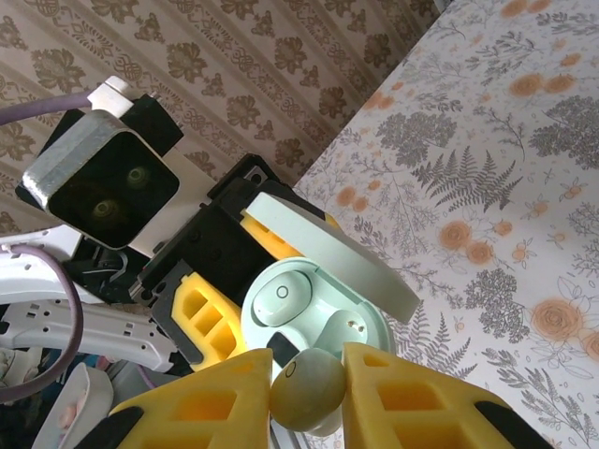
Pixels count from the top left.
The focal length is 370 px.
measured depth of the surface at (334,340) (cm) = 11.6
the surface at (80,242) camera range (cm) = 29.4
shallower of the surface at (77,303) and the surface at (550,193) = surface at (77,303)
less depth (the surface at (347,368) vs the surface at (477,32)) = surface at (347,368)
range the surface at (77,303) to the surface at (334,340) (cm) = 21.6
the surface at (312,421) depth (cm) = 7.9
